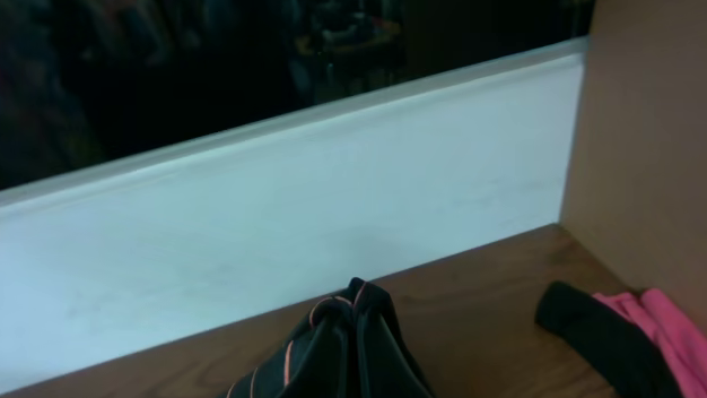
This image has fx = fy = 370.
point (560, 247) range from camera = 747mm
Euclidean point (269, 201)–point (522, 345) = 479mm
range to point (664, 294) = 574mm
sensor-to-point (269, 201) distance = 609mm
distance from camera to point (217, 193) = 579mm
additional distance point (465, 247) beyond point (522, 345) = 179mm
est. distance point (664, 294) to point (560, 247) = 192mm
